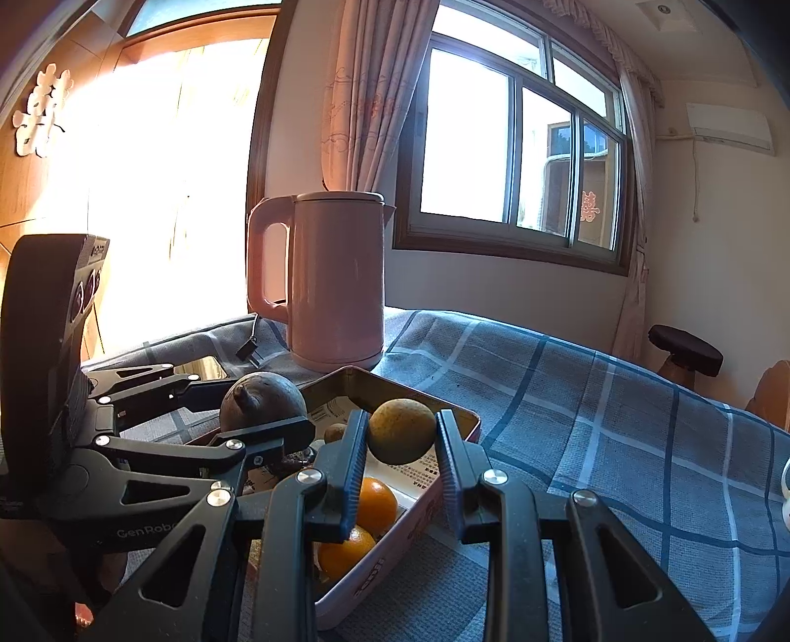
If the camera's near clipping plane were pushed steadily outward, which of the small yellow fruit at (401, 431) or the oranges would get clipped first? the small yellow fruit
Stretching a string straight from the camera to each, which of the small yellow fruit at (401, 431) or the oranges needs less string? the small yellow fruit
